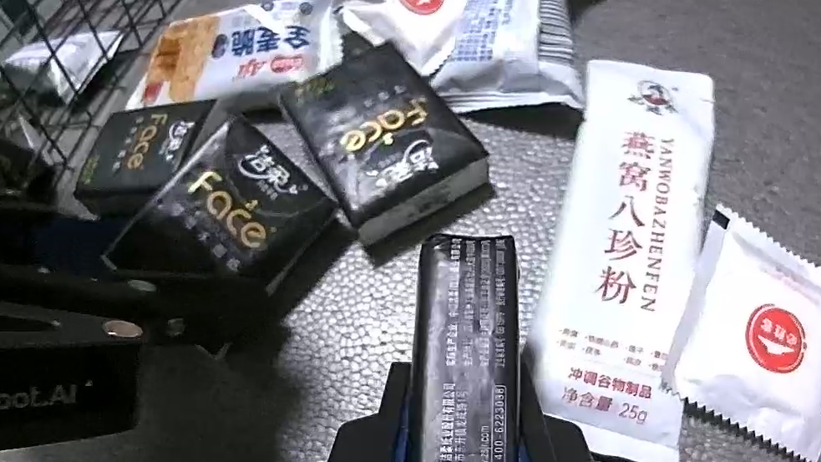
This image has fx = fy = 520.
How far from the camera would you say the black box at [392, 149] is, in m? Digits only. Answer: 0.164
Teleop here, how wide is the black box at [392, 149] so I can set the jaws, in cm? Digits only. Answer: 4.6
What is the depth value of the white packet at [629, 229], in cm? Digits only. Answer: 15.5
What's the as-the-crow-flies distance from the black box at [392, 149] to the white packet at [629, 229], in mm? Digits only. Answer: 79
